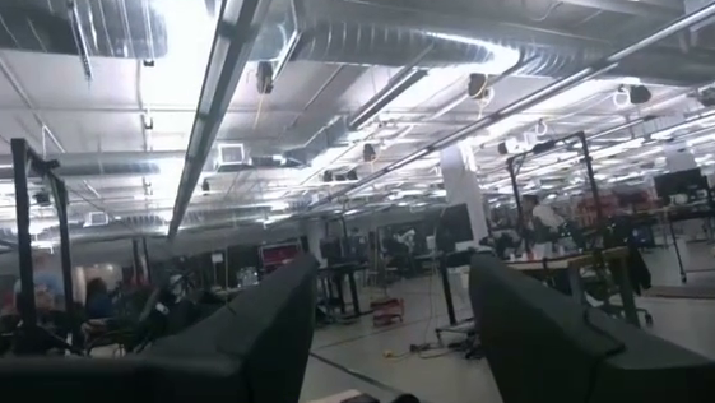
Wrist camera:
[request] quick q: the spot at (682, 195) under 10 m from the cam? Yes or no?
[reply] Yes.
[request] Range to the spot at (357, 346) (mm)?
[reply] Approximately 4987 mm.
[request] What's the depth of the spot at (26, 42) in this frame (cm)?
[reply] Approximately 192.4 cm.
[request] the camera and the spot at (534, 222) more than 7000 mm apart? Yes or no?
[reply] No.
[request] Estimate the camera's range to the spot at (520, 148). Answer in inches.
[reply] Approximately 192.3 in.
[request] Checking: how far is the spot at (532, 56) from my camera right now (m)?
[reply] Approximately 3.406 m.
